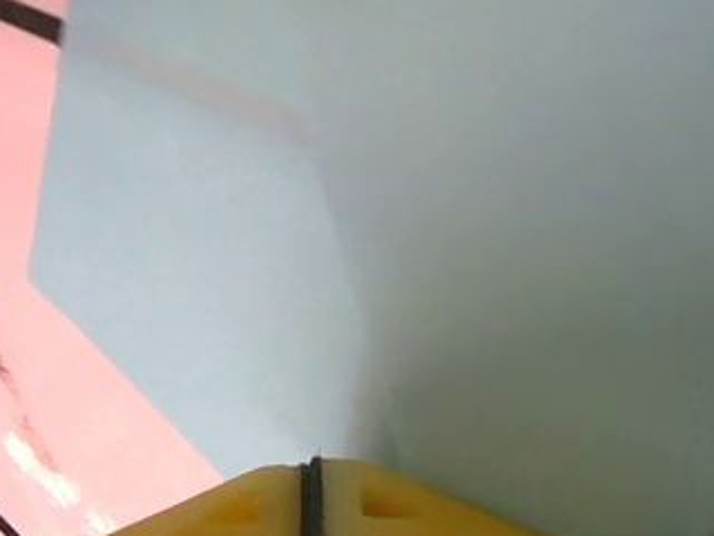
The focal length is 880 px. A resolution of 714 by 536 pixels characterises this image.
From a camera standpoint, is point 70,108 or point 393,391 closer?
point 393,391

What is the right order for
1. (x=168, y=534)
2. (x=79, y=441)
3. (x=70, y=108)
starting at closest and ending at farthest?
(x=168, y=534) → (x=70, y=108) → (x=79, y=441)

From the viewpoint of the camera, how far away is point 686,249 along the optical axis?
0.236 feet

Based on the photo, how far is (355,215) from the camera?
0.092 m

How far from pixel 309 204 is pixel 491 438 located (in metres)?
0.031

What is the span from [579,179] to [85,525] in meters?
0.110

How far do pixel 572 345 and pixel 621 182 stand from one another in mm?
16

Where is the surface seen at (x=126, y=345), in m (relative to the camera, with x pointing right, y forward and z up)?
(-0.033, 0.127, -0.011)

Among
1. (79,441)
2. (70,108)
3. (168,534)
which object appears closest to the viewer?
(168,534)

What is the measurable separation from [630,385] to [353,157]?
0.034 m

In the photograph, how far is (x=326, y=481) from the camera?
8.6cm

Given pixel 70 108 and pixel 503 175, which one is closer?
pixel 503 175

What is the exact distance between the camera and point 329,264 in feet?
0.318

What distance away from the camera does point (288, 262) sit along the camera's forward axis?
0.330 ft

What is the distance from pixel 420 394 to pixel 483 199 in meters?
0.023

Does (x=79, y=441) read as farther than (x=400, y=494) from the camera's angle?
Yes

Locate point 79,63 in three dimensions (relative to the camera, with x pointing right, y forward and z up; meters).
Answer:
(-0.038, 0.115, 0.028)

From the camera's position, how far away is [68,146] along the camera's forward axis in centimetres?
12.2

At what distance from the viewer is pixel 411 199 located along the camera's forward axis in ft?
0.287

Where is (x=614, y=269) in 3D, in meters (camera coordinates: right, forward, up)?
(0.022, 0.076, 0.000)

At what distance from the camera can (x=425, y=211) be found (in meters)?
0.087

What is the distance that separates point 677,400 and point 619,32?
31 mm

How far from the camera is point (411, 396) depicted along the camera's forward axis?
0.311ft
